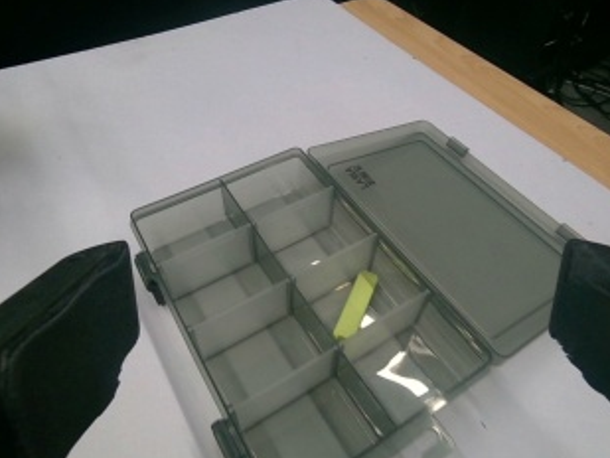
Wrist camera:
<question>What's the 3D distance the point at 115,208 to the point at 281,405?
(A) 20.2 cm (B) 33.2 cm</question>
<answer>A</answer>
<question>What's the 3D distance the point at 599,381 to the point at 66,429?
(A) 3.0 cm (B) 5.2 cm (C) 9.1 cm (D) 1.7 cm</question>
<answer>C</answer>
<question>What's the 3D distance the point at 123,143 to the point at 516,34?
(A) 156.9 cm (B) 319.2 cm</question>
<answer>A</answer>
<question>Of the two, the point at 516,34 and the point at 123,143, which one is farther back?
(A) the point at 123,143 (B) the point at 516,34</question>
<answer>B</answer>
<question>closer to camera: the point at 115,208 or the point at 281,405?
(A) the point at 281,405 (B) the point at 115,208</question>
<answer>A</answer>
<question>Do you think the point at 154,44 or the point at 66,429 is closer to the camera?
(A) the point at 154,44 (B) the point at 66,429</question>
<answer>B</answer>
<question>Determine whether the point at 599,381 is positioned at a distance of less than 4 cm from the camera.
(A) Yes (B) No</question>
<answer>B</answer>
